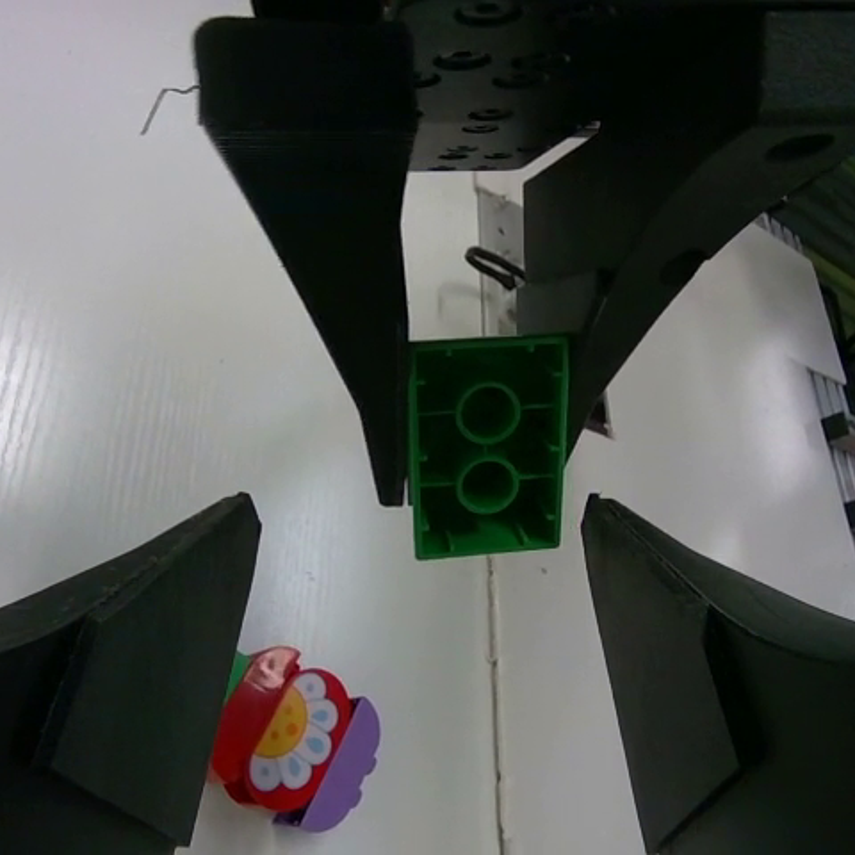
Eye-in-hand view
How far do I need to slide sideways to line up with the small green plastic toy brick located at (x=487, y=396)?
Probably 0.6 in right.
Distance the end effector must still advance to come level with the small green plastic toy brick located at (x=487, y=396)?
Approx. 0.7 in.
